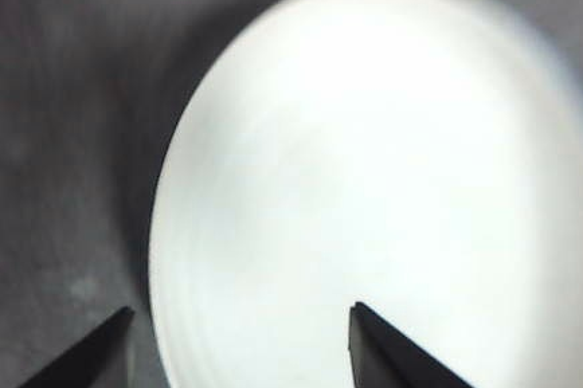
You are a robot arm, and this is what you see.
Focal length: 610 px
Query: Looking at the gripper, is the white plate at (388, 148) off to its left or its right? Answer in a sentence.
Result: Relative to my fingers, the white plate at (388, 148) is on my right.
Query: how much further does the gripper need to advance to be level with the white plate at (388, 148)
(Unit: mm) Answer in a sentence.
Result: Counting only the direction the gripper points, the white plate at (388, 148) is ahead of the jaw tips by 140 mm.
